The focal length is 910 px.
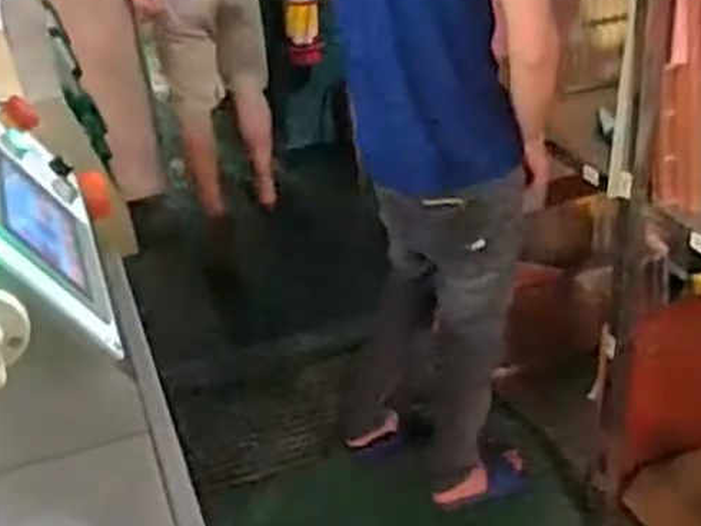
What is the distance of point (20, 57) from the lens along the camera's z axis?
1762 mm

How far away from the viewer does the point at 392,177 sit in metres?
1.771

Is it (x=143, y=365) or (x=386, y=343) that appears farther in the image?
(x=386, y=343)

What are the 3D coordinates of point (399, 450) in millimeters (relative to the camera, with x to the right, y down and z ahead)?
(122, 465, 2216)

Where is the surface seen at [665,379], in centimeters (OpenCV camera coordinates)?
(67.1, 25.0, 192.6)

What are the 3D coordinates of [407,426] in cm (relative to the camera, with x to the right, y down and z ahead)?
(14.0, 40.5, 222.1)

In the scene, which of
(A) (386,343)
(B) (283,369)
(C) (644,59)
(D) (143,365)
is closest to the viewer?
(D) (143,365)

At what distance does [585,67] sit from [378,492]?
120.2 centimetres

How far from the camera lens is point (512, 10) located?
1.459m

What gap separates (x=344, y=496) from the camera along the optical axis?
2.206 meters

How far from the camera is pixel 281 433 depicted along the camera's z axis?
2.395m

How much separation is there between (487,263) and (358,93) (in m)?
0.401

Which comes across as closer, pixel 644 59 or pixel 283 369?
pixel 644 59

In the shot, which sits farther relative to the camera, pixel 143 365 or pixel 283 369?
pixel 283 369

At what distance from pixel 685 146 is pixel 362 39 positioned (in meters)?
0.568

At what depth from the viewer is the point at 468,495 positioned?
6.921 feet

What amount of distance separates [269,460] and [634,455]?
92.2cm

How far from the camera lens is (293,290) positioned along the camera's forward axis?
2912 millimetres

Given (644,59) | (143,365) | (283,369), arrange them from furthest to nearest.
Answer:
(283,369)
(644,59)
(143,365)

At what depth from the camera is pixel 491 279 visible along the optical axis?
69.97 inches

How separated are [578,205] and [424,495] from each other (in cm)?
88.1

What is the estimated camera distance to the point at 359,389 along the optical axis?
2.324m

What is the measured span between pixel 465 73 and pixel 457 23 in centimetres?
8.8
